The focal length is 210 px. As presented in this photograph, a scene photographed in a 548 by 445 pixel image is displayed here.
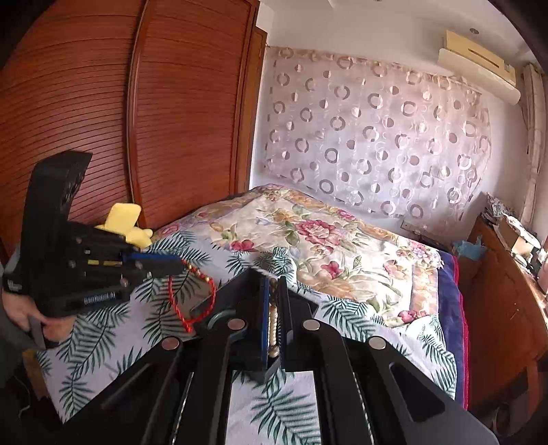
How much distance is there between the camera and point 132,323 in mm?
261

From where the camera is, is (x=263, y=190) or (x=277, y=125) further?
(x=277, y=125)

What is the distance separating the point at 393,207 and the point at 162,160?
1.92 m

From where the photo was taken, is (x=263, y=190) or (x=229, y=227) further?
(x=263, y=190)

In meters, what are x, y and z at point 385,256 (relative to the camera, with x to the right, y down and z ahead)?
(0.595, 0.137, 1.001)

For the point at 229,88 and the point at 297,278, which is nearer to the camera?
the point at 297,278

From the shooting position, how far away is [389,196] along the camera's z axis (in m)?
1.76

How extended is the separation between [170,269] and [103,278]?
0.07 meters

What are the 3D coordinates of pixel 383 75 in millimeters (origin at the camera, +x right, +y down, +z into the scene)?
(982, -1388, 1302)

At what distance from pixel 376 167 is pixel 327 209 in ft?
2.67

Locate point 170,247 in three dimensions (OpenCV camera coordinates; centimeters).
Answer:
(-23.3, 3.8, 44.1)

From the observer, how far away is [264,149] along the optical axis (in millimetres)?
2241

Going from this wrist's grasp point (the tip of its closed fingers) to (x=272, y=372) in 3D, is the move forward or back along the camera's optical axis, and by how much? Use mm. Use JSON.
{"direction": "forward", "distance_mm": 87}

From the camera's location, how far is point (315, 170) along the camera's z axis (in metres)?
2.06

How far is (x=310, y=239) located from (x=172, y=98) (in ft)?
3.20

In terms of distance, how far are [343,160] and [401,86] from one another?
96.2cm

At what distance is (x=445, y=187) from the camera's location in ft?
4.61

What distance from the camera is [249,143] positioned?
2.17 meters

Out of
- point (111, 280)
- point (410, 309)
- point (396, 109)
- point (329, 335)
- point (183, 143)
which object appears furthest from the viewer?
point (396, 109)

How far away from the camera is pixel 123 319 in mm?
261

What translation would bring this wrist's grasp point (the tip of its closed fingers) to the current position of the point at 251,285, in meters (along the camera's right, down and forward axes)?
(-0.037, 0.054, 0.213)

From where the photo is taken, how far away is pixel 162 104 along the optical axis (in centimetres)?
73.0

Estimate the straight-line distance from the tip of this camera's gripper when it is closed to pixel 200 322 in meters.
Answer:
0.19

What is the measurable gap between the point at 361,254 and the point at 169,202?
3.370ft

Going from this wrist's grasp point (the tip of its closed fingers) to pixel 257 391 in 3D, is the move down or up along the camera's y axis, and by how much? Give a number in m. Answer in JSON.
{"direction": "down", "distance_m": 0.167}

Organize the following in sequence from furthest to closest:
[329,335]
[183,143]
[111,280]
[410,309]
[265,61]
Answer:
[265,61] → [183,143] → [410,309] → [111,280] → [329,335]

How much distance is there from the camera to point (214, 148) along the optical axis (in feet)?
3.77
